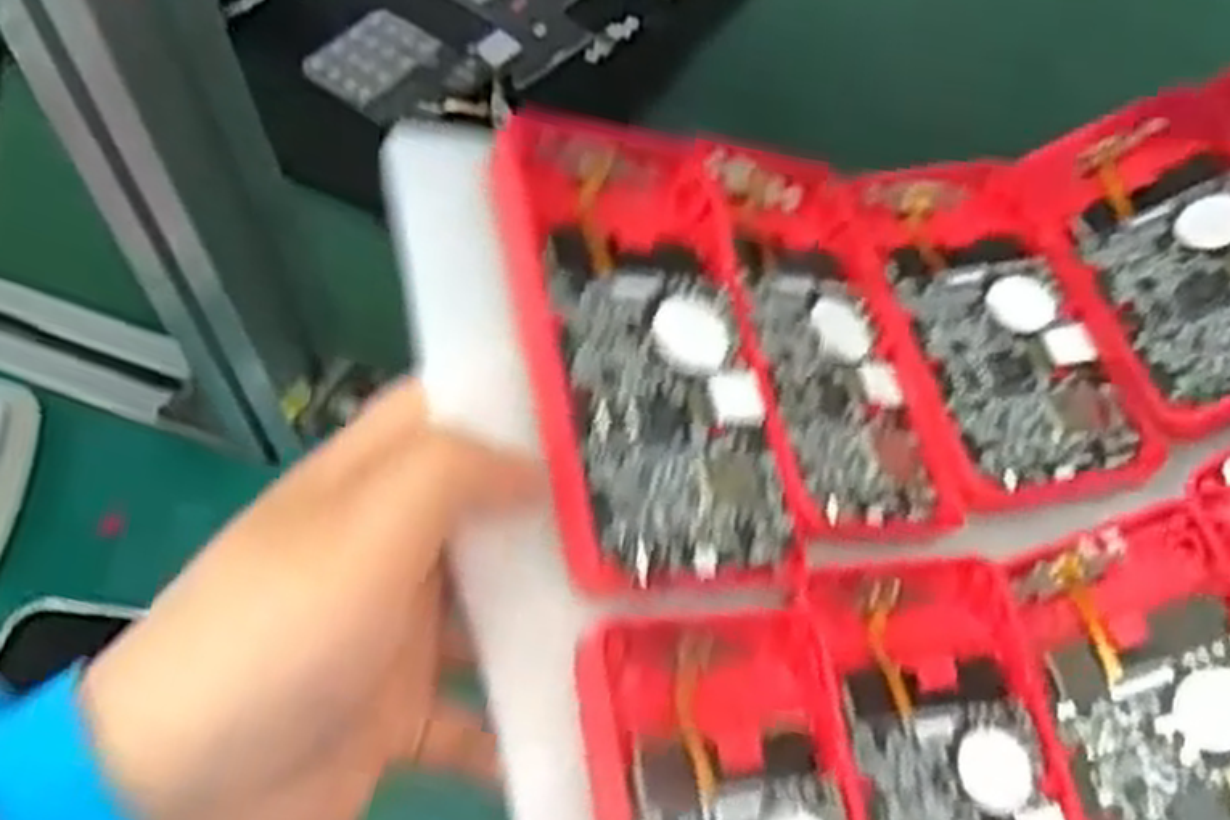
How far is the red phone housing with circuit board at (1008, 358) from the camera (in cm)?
38.0
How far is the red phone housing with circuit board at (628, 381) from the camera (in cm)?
31.5
